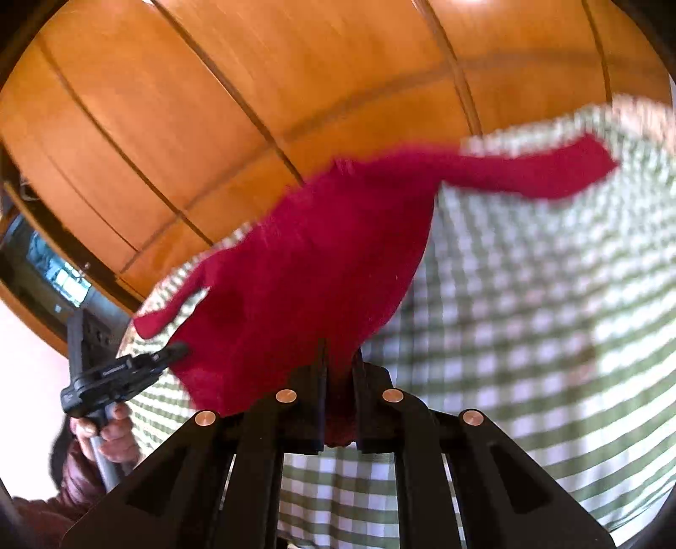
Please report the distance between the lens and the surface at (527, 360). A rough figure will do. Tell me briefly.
About 16 cm from the camera.
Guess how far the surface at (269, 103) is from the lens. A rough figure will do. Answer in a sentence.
It's about 42 cm away.
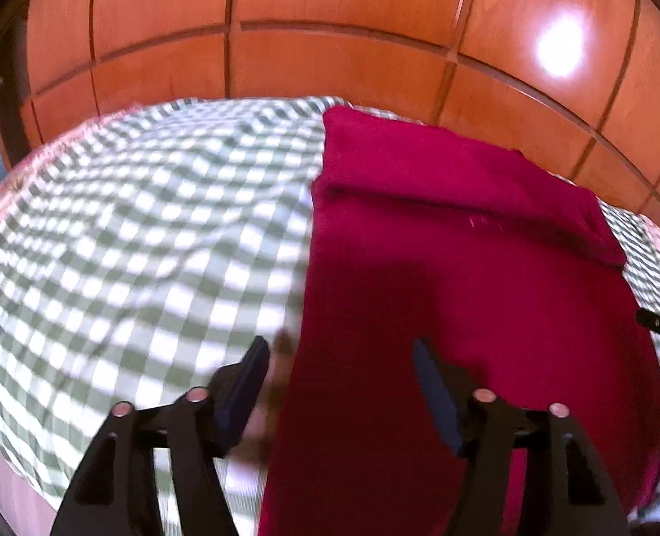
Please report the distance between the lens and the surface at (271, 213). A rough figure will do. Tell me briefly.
About 20 cm from the camera.
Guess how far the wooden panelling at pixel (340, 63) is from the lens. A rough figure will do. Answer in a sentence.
It's about 38 cm away.
